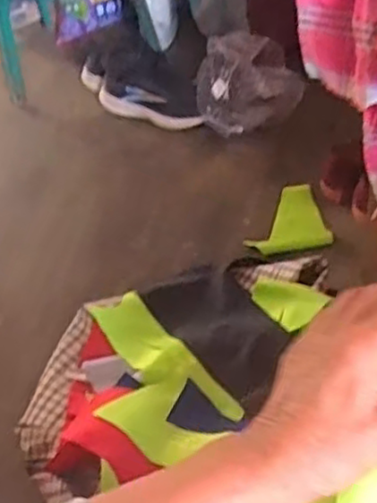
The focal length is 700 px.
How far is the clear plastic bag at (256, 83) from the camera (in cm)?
135.6
